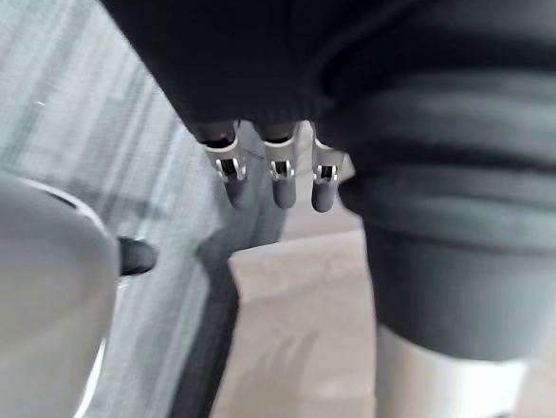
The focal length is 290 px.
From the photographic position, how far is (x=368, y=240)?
0.235 ft

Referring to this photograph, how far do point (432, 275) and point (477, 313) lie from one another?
1.2cm

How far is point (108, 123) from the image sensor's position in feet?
1.81

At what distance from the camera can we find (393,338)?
0.07 metres

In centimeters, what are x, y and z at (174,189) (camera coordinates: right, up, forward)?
(-20.1, 3.7, 57.5)

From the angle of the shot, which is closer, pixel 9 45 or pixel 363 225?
pixel 363 225

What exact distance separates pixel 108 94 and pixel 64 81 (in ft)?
0.22

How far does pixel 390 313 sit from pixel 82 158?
1.956 ft

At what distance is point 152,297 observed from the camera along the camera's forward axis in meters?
0.53

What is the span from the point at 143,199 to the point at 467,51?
577 millimetres

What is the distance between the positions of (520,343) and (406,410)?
0.03 metres

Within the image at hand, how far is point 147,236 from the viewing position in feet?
1.78

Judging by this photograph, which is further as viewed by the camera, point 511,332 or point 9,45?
point 9,45

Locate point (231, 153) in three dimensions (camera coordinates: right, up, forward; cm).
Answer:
(-2.1, 2.5, 13.4)

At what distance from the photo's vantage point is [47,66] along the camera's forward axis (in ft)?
1.75

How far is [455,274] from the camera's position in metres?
0.06

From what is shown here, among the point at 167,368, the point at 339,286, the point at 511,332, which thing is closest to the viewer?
the point at 511,332

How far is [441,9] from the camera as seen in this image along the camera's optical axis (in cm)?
4.4

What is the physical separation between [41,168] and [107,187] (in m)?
0.10

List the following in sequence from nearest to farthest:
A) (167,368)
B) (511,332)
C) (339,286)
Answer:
(511,332) → (339,286) → (167,368)

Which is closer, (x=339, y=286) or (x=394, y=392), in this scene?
(x=394, y=392)

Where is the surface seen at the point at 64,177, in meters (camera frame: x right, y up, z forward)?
(-0.357, 0.052, 0.513)

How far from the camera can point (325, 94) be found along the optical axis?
0.220ft
